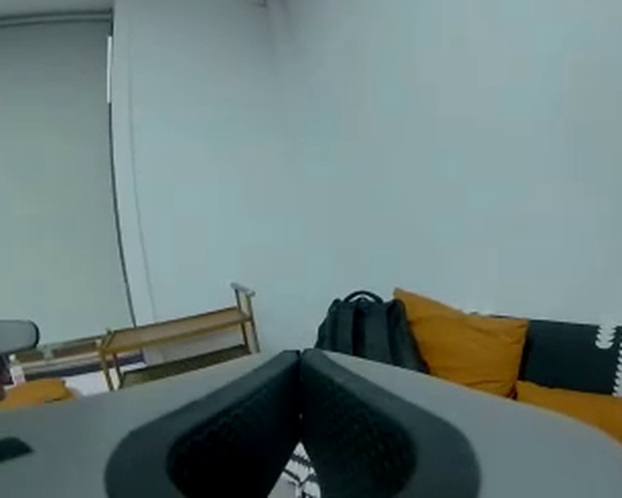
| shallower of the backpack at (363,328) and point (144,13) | The backpack at (363,328) |
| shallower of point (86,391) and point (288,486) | Point (288,486) |
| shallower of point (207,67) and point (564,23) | Point (564,23) |
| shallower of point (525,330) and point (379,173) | Point (525,330) |
